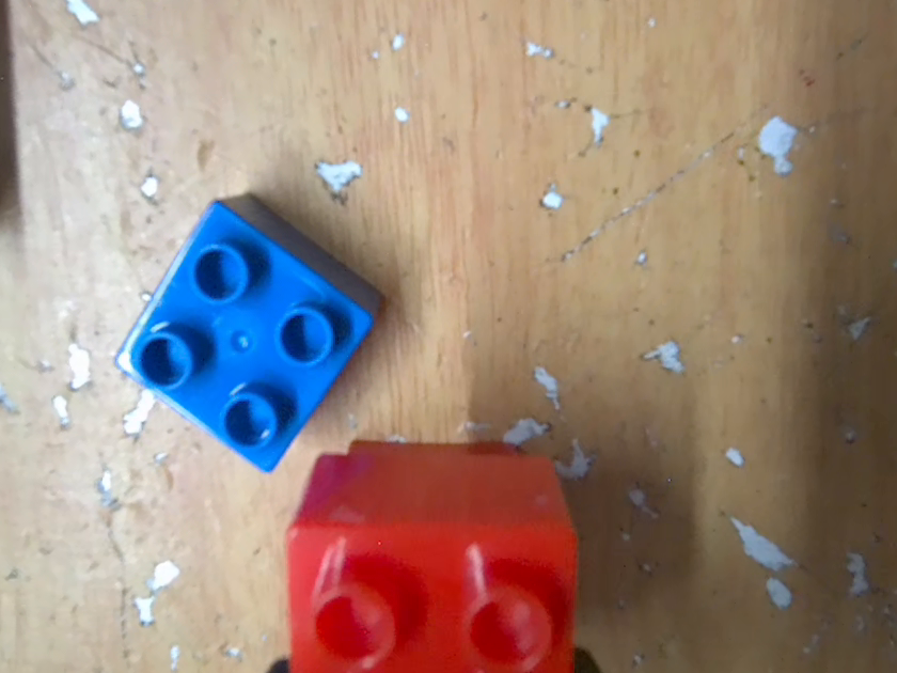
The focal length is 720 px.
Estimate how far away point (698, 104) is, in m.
0.13
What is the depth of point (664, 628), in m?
0.14
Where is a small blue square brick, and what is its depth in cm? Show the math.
Location: (254, 326)
Edges: (168, 271), (331, 384)
Apparent span = √((331 − 168)² + (384 − 271)²) = 198 px
True span ≈ 3.1 cm
Depth = focal length × true span / apparent span = 720 × 3.1 / 198 = 11.3 cm
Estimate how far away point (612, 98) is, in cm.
12.6
